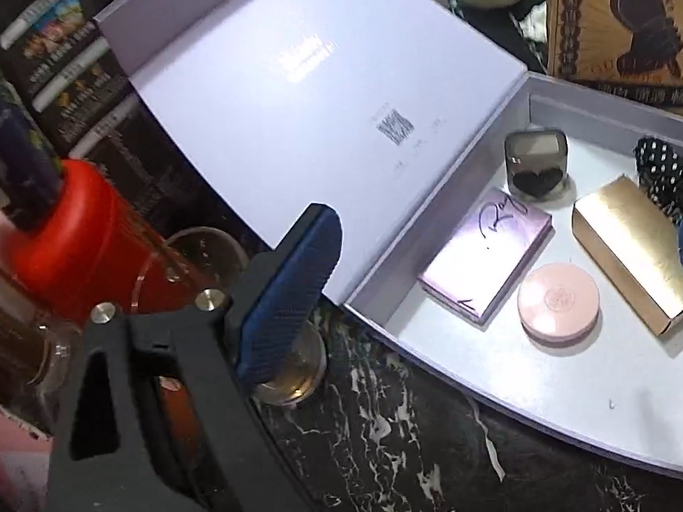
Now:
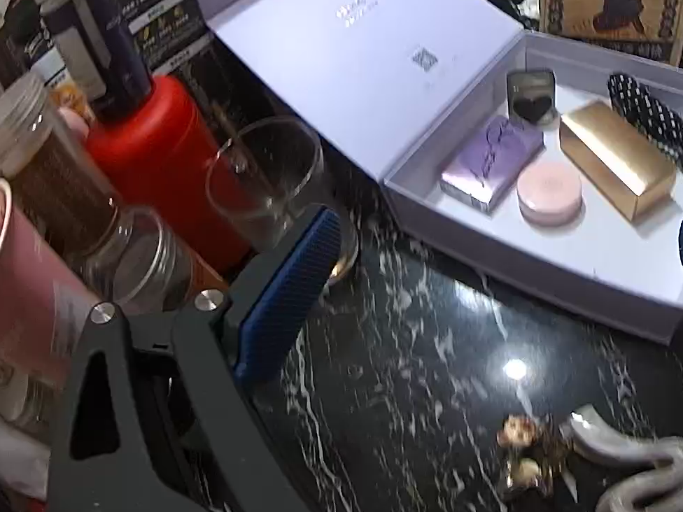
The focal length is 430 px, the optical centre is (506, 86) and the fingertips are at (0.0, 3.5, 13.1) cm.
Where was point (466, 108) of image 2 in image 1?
[451, 189]
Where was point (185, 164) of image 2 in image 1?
[115, 271]
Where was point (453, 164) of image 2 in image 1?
[436, 259]
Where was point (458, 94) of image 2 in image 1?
[440, 174]
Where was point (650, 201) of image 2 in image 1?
out of view
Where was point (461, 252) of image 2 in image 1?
[447, 376]
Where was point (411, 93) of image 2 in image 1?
[378, 175]
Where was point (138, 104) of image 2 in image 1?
[52, 205]
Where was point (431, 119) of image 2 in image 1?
[404, 214]
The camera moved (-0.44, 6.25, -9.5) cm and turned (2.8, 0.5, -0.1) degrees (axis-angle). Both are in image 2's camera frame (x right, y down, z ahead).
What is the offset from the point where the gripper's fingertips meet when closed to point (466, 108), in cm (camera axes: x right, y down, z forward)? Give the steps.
Same point in image 1: (451, 189)
Lens distortion: small
Corrected for the turn = (451, 189) rotated by (-2.8, -0.5, 0.1) degrees = (446, 212)
Parallax in y = 212 − 108 = 104 px
Pixels from centre = 212 − 86 = 126 px
Depth = (focal length × move down − pixels from centre × move ahead) ÷ parallax = (430 × 6.25 − 126 × (-9.5)) ÷ 104 = (2687.5 − (-1197)) ÷ 104 = 3884.5 ÷ 104 = 37.4 cm
Right of the camera = (x − centre x) × depth ÷ focal length = (466 − 506) × 37.4 ÷ 430 = -3.5 cm
Down from the camera = (y − centre y) × depth ÷ focal length = (108 − 86) × 37.4 ÷ 430 = 1.9 cm
From the fingertips = (right, down, depth) − fingertips = (-3.5, 1.9, 37.4) − (0.0, 3.5, 13.1) = (-3.5, -1.6, 24.3) cm
Would closing now pinch that exact spot? no
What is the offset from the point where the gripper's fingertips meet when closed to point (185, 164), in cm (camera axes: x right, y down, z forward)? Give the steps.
Same point in image 1: (115, 271)
Lens distortion: too large to triangulate
Depth ≈ 23.3 cm
Right of the camera ≈ -22.3 cm
Down from the camera ≈ 5.4 cm
From the fingertips = (right, down, depth) − fingertips = (-22.3, 5.4, 23.3) − (0.0, 3.5, 13.1) = (-22.3, 1.9, 10.2) cm
Would closing now pinch that exact spot? no
